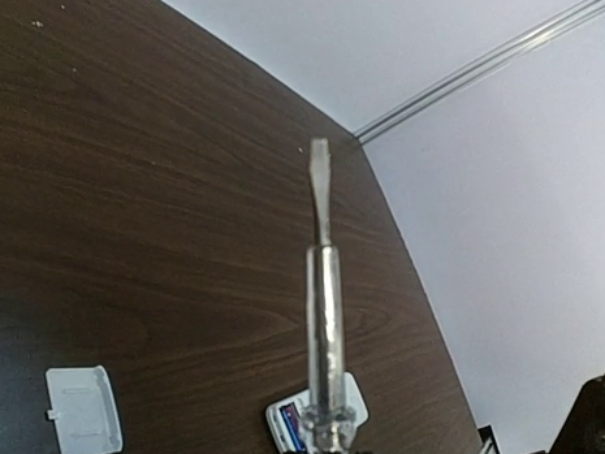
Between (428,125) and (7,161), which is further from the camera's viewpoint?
(428,125)

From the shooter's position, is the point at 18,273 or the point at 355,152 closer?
the point at 18,273

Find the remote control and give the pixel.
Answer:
(351, 394)

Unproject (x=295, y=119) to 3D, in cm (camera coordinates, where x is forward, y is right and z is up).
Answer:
(69.7, -1.1, 17.5)

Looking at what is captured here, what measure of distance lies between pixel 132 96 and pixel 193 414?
0.904 feet

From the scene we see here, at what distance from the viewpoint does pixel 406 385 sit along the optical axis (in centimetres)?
55.1

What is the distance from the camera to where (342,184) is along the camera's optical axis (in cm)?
73.0

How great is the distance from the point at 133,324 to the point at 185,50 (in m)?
0.37

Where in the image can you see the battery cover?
(85,411)

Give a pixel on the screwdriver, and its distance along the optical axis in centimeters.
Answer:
[323, 310], 9.0 centimeters

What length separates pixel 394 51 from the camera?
797mm

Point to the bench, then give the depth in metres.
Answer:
[91, 180], 0.288 metres

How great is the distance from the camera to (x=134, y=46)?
410mm

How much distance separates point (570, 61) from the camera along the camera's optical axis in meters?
0.79

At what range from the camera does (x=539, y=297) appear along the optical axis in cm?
75.2

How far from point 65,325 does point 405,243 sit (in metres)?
0.79

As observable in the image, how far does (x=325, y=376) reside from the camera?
0.09m

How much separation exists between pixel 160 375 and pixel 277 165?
0.35 m

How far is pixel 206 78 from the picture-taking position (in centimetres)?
50.7

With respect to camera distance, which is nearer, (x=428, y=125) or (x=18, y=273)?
(x=18, y=273)

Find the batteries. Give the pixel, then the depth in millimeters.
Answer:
(288,424), 309 millimeters

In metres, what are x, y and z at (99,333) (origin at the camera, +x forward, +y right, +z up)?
(0.237, -0.121, -0.062)
